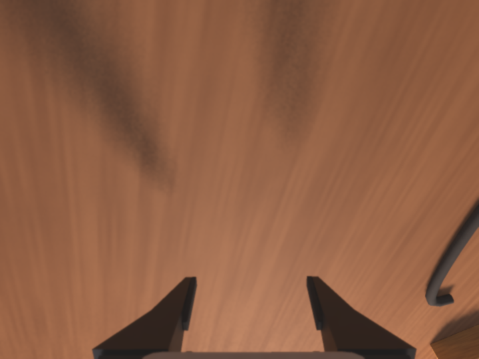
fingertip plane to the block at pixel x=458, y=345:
8.0 cm
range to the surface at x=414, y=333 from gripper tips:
17.4 cm
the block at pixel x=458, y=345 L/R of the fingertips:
Right
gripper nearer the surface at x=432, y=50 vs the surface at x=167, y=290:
The surface at x=167, y=290
